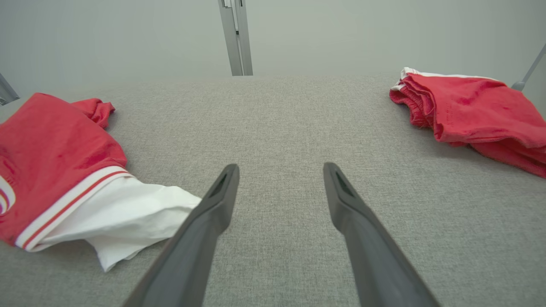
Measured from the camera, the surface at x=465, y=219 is 17.3 centimetres away.
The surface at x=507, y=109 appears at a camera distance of 24.4 centimetres.
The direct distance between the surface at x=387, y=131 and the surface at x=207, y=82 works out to 33.4 centimetres.
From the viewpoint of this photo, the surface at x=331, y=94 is 34.2 centimetres away.
